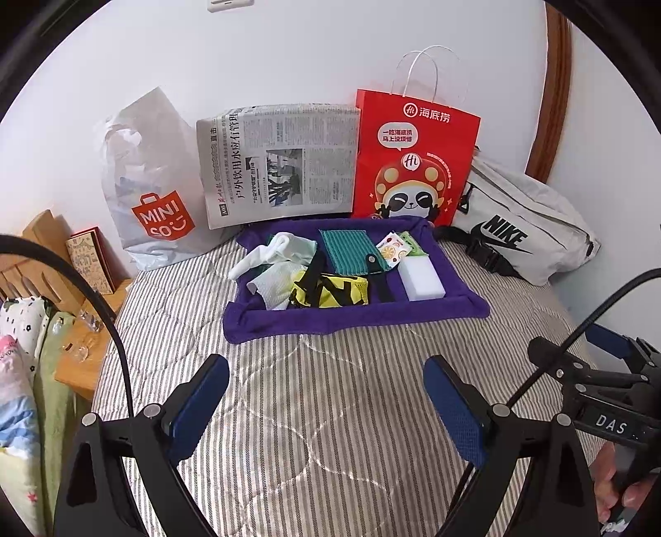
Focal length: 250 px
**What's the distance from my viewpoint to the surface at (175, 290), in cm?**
It's roughly 37.6 centimeters from the lens.

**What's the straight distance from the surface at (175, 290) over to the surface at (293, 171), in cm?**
Best guess: 28.5 centimeters.

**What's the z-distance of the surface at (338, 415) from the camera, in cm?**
Close to 25.8 centimeters.

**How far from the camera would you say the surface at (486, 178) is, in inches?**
Around 15.8 inches.

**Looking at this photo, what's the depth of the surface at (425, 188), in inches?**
That's 16.9 inches.

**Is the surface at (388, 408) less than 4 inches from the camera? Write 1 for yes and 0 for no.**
0

